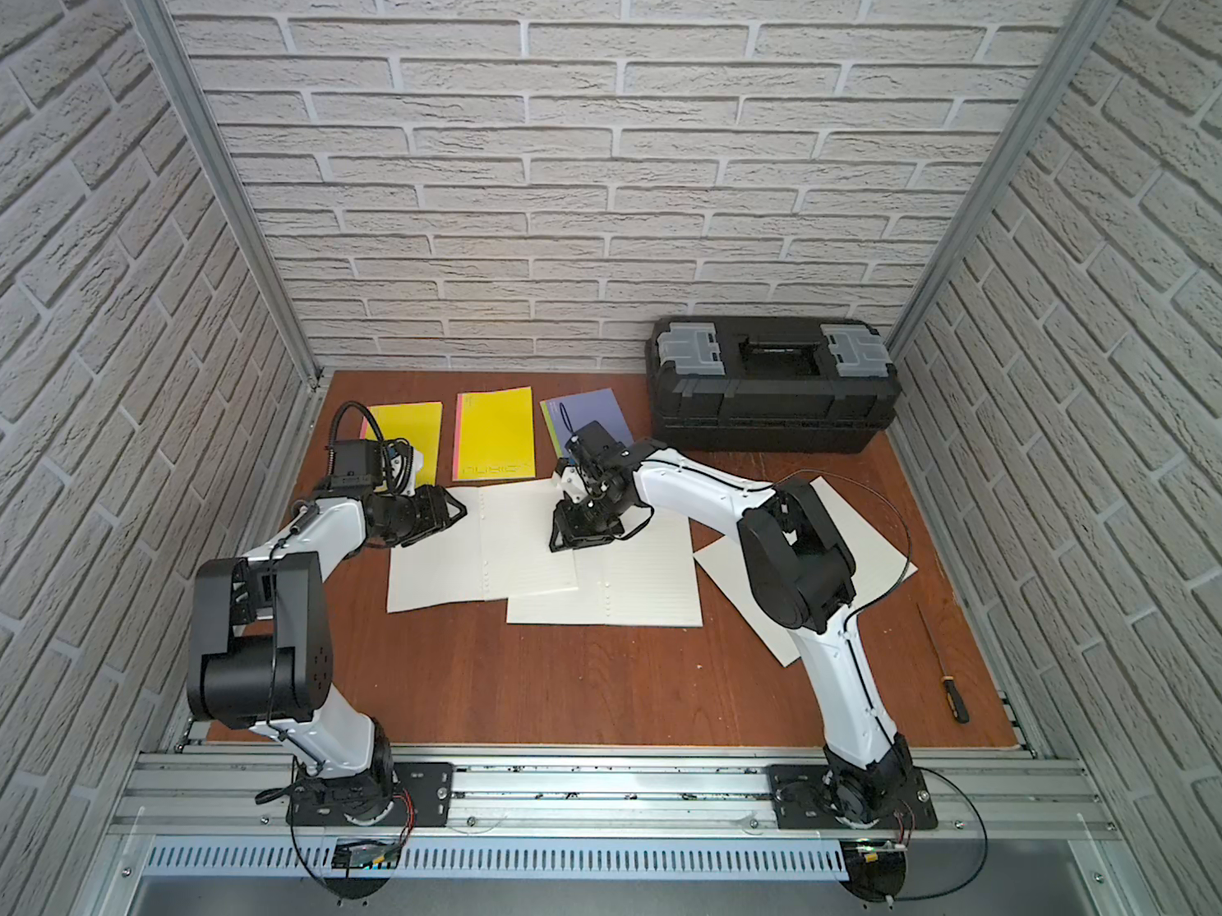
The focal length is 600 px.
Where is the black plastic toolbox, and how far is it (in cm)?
(717, 384), 98.7 cm
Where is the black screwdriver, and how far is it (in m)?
(953, 696), 0.831 m
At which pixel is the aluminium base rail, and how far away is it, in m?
(500, 795), 0.772 m
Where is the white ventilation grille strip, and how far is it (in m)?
(287, 859), 0.713 m
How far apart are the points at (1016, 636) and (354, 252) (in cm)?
123.7
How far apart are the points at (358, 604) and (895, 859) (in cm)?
78.8
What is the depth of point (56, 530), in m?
0.640
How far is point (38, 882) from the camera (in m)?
0.633
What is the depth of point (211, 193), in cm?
92.6
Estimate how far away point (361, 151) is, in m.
0.918
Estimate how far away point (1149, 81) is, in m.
0.690
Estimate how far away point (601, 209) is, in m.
0.991
